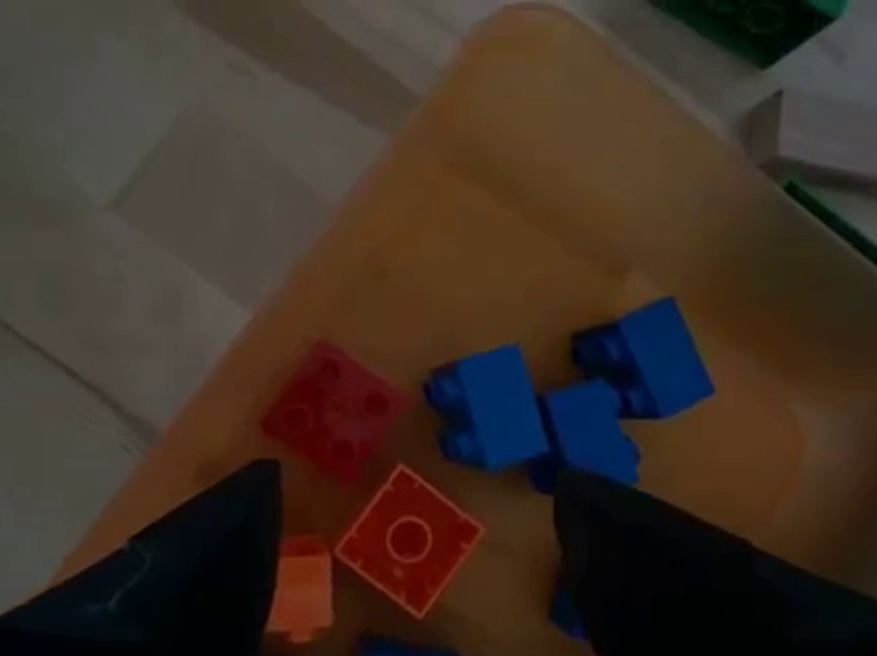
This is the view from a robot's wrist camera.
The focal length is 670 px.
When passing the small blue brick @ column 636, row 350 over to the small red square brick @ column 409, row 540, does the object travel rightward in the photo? No.
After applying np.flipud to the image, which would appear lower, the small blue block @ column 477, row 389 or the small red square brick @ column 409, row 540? The small blue block.
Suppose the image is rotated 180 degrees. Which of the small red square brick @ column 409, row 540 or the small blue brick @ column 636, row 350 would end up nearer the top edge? The small red square brick.
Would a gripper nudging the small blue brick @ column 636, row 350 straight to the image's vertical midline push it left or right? Left.
